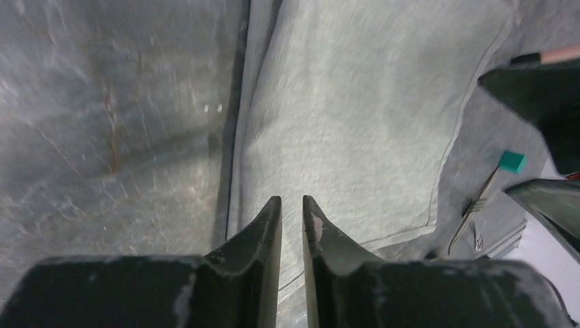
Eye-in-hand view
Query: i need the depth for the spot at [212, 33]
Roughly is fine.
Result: 15 cm
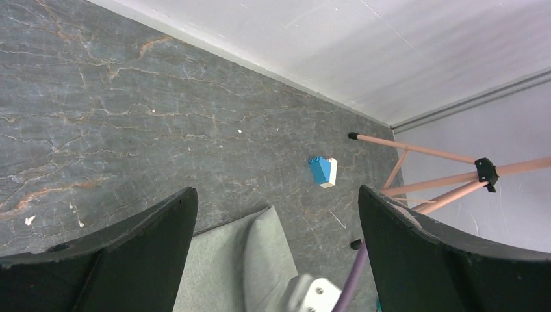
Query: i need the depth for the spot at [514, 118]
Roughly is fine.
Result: 77 cm
